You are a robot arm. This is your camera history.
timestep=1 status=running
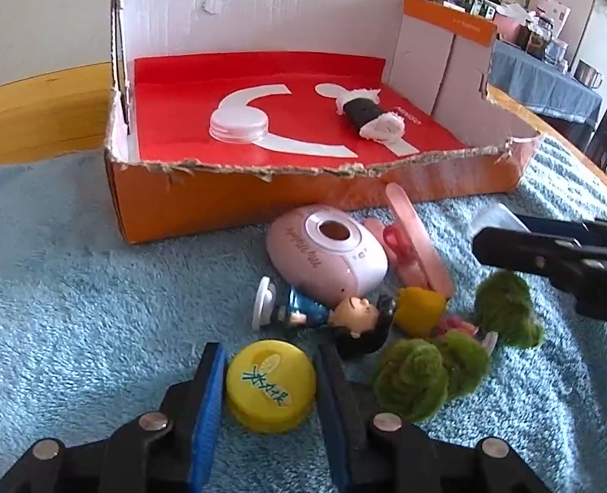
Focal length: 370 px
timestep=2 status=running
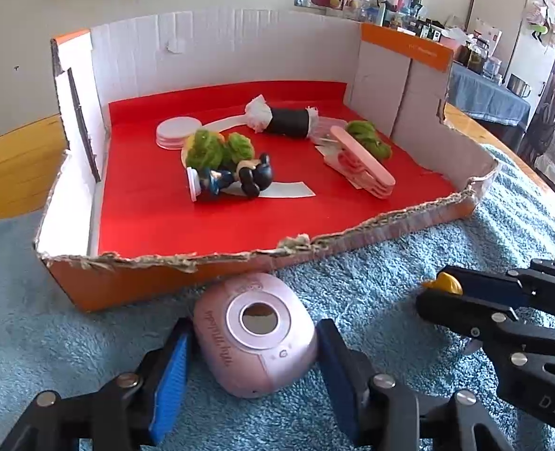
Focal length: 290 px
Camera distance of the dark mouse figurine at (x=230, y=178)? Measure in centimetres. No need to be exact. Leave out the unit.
17
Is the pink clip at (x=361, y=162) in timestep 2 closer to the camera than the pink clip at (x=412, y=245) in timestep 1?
Nope.
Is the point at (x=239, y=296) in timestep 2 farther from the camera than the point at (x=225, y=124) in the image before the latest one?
Nope.
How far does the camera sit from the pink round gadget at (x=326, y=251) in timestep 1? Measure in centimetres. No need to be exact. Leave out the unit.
14
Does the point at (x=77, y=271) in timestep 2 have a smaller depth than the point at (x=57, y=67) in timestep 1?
Yep.
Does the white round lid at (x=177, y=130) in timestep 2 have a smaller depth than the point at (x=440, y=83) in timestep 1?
Yep.
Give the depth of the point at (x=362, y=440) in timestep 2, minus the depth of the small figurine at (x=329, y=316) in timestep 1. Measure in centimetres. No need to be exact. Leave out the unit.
-8
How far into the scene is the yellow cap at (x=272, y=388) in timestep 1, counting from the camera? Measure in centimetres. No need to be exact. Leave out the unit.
10
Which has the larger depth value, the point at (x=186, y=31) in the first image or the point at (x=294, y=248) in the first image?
point at (x=186, y=31) in the first image
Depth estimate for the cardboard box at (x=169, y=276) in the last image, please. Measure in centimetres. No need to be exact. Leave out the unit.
10
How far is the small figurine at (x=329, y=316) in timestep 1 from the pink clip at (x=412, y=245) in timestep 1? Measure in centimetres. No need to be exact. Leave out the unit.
5
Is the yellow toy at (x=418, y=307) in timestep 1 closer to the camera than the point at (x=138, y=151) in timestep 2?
Yep.
